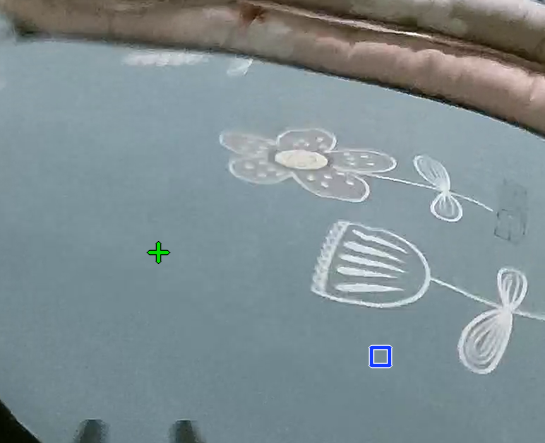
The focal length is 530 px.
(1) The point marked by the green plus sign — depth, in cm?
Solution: 35.0 cm
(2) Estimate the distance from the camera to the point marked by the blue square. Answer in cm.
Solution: 28.3 cm
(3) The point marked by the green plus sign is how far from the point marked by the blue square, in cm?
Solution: 16.3 cm
